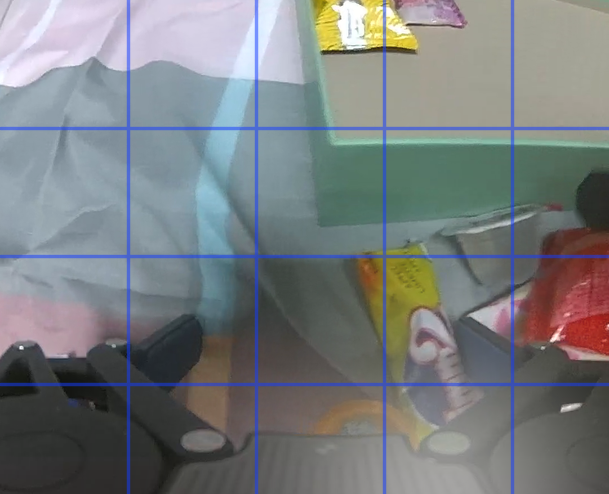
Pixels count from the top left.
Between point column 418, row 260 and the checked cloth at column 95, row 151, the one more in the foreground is point column 418, row 260.
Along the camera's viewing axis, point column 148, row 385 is 8 cm out.
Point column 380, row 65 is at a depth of 23 cm.
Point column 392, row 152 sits 14 cm from the camera.
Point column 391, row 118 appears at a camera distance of 21 cm.
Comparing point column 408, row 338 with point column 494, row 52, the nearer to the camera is point column 408, row 338.
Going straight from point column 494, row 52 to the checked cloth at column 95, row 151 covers 26 cm.
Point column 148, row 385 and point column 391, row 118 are 18 cm apart.
